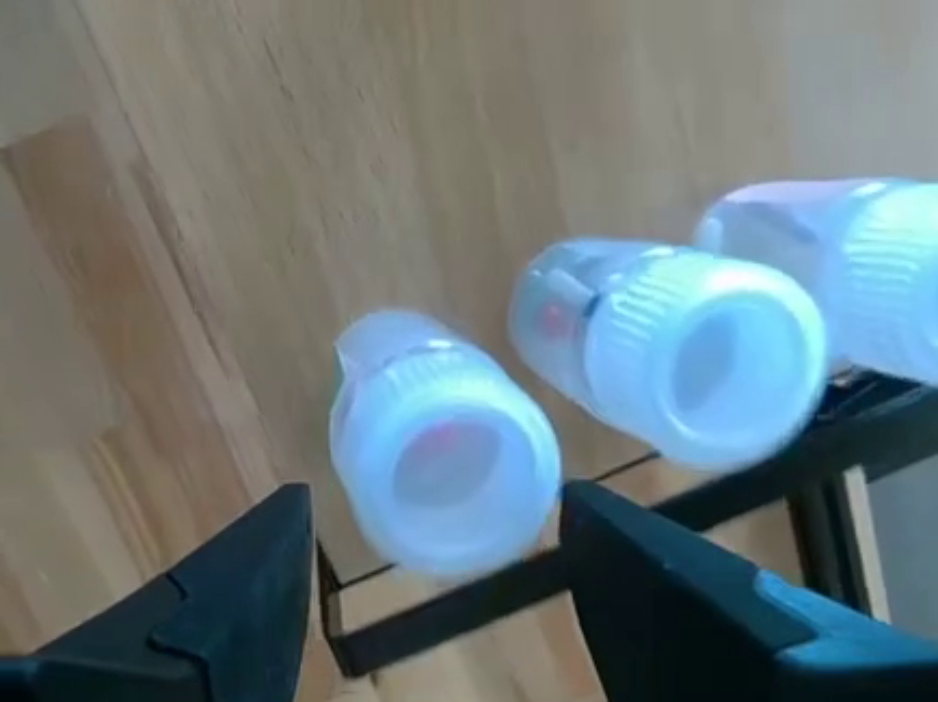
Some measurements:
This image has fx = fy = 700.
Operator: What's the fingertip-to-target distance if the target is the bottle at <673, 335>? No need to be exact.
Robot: I'd put it at 4 cm.
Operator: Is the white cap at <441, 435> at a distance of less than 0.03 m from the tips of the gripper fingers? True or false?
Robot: True
